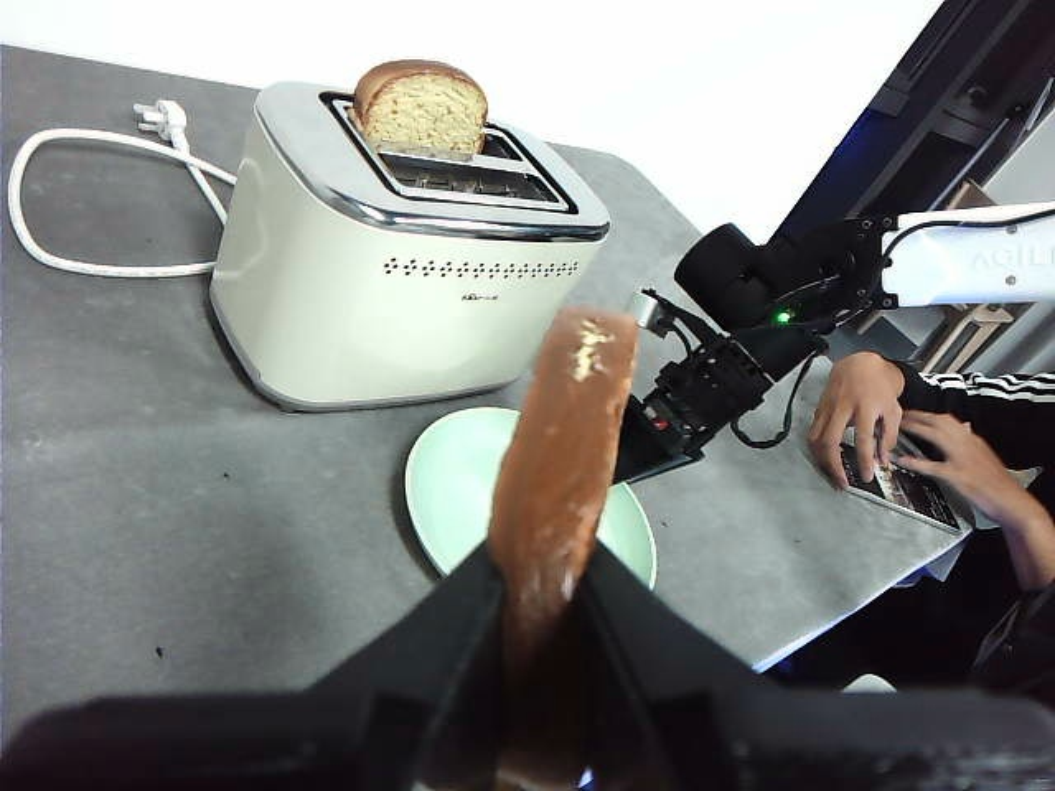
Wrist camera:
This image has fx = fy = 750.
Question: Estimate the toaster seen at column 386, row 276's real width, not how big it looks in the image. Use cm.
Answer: Best guess: 24.3 cm.

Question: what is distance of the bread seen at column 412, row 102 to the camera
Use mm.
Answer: The bread seen at column 412, row 102 sits about 499 mm away.

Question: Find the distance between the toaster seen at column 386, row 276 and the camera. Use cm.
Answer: Somewhere near 45.3 cm.

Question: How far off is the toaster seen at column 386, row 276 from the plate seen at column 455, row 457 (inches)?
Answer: Straight line: 6.4 in.

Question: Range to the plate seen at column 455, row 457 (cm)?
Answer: The plate seen at column 455, row 457 sits about 56.1 cm away.

